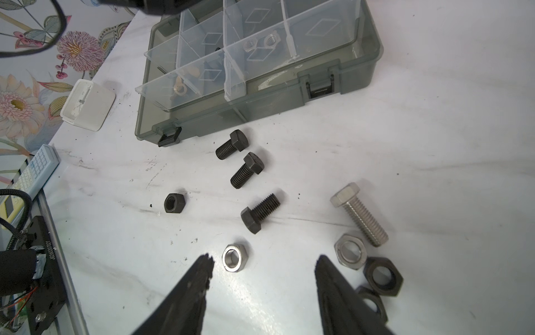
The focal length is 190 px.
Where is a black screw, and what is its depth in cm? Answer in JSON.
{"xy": [255, 215], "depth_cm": 19.3}
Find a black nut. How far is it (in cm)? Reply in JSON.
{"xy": [389, 289], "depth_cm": 14.2}
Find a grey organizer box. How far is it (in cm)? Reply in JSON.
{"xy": [337, 71], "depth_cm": 17.3}
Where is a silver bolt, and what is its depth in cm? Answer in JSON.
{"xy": [346, 199], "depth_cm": 15.9}
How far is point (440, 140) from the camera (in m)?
0.165
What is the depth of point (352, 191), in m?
0.159
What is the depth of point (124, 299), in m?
0.247
